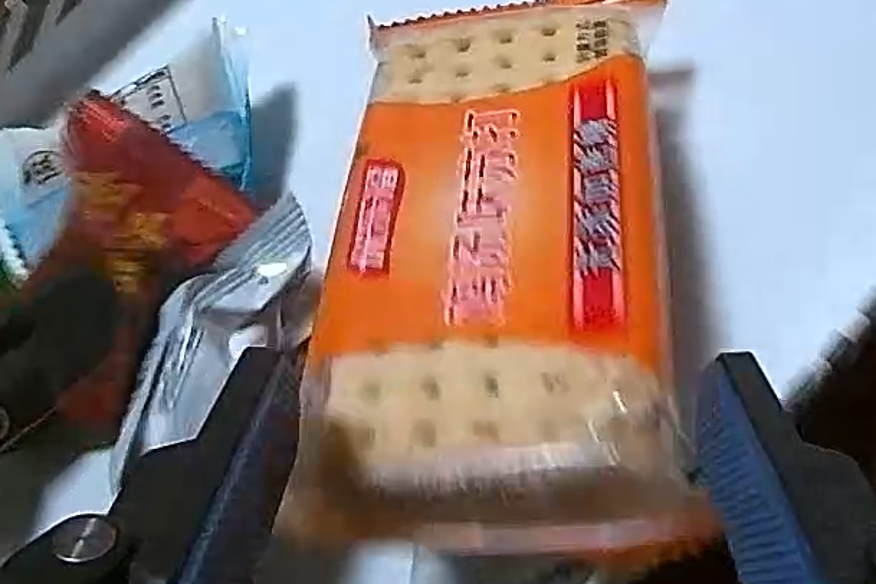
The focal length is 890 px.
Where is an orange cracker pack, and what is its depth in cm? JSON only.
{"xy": [507, 259], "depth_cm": 14.6}
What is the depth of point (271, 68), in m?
0.239
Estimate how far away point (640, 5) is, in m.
0.183
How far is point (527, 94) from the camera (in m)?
0.169
